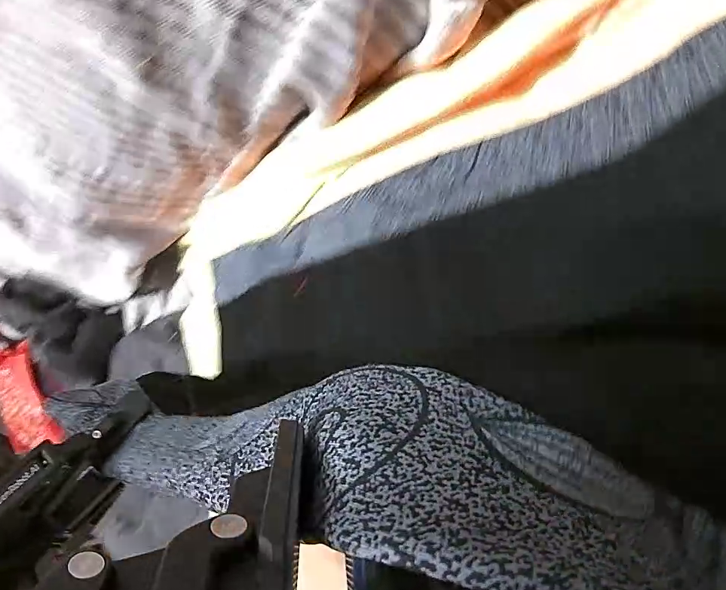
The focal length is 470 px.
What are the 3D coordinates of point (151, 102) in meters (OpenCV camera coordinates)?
(-0.130, -0.124, 0.255)

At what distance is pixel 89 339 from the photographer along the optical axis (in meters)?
0.673

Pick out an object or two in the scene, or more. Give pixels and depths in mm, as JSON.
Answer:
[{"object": "patterned pants", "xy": [479, 475], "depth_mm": 90}]

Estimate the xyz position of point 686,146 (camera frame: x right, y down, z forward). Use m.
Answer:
(0.132, -0.061, 0.149)

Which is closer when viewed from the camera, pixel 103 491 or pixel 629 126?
pixel 629 126

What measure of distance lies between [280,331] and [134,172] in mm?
168

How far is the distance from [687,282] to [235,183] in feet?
1.035

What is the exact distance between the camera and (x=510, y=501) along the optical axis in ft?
0.274

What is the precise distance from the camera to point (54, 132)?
27.9 cm

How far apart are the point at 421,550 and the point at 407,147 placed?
23.4cm

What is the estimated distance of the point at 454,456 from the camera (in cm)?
9.6

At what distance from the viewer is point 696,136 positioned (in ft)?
0.472

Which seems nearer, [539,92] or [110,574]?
[110,574]

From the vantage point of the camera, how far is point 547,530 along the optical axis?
0.251 ft

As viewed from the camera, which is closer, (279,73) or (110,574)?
(110,574)

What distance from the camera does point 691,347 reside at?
149mm

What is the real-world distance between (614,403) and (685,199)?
0.290ft

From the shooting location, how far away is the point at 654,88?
0.519 ft
